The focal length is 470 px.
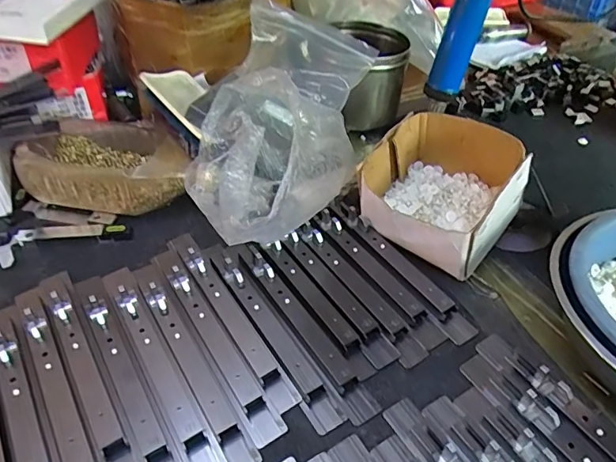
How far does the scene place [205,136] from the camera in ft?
1.616

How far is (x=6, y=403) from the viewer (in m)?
0.339

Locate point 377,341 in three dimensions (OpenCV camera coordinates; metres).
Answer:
(0.058, 0.092, 0.394)

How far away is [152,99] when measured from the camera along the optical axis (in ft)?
1.937

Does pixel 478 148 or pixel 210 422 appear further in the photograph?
pixel 478 148

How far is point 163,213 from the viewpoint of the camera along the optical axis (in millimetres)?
508

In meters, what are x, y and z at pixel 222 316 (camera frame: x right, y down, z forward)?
(-0.073, 0.073, 0.404)

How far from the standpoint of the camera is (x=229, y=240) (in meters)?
0.409

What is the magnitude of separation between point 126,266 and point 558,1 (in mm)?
2645

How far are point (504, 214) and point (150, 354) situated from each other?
0.341m

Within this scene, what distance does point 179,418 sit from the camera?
33.6 cm

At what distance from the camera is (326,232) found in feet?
1.605

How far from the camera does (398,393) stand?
0.368 meters

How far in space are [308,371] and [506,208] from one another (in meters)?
0.244

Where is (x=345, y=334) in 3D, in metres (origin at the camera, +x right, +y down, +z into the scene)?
(0.031, 0.086, 0.393)

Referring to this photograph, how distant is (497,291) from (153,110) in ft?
1.526

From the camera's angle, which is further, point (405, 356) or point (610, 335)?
point (405, 356)

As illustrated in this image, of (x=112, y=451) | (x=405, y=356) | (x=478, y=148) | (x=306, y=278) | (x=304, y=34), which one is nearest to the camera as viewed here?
(x=112, y=451)

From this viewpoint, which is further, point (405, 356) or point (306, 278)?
point (306, 278)

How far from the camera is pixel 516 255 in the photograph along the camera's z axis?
1.584ft

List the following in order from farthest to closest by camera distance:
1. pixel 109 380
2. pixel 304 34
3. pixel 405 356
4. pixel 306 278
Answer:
pixel 304 34, pixel 306 278, pixel 405 356, pixel 109 380

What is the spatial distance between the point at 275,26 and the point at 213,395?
413 mm

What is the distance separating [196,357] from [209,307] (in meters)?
0.048
